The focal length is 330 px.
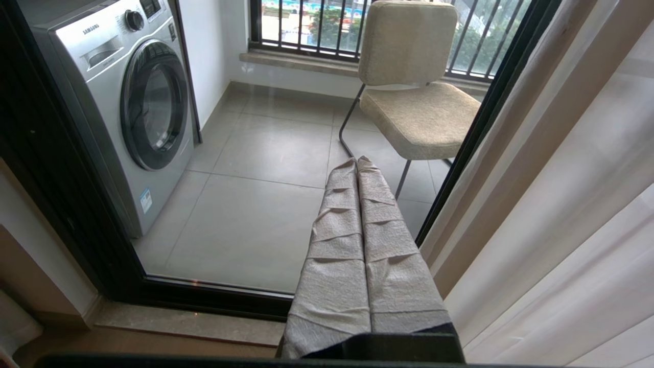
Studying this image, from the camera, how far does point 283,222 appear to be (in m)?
1.49

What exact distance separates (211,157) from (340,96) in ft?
3.03

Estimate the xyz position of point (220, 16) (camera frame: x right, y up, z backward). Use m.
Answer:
(-0.617, 0.978, -1.822)

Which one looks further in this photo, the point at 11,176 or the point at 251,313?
the point at 251,313

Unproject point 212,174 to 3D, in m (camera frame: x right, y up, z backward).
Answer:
(-0.584, 0.080, -1.624)

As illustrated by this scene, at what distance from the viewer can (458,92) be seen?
168.8 centimetres

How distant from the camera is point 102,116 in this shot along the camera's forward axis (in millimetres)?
928

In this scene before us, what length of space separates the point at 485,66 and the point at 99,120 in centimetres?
200.3

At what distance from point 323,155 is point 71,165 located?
1.22 meters

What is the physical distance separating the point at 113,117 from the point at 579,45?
3.660 feet

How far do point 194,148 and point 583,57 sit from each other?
1708 mm

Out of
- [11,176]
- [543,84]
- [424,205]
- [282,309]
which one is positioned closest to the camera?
[543,84]

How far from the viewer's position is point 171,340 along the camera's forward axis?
1.08 meters

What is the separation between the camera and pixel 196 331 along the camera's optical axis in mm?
1112

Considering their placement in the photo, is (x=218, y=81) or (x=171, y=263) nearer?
(x=171, y=263)

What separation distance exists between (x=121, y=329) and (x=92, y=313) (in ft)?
0.34

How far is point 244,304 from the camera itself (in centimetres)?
114.1

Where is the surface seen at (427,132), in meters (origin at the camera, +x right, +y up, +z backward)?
(0.417, 0.250, -1.413)

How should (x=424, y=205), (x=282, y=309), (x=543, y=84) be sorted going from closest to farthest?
1. (x=543, y=84)
2. (x=282, y=309)
3. (x=424, y=205)

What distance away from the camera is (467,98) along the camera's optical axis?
164.2 centimetres

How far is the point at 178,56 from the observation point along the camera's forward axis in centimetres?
129.0

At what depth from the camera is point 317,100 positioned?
7.076ft

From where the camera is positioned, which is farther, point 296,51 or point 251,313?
point 296,51
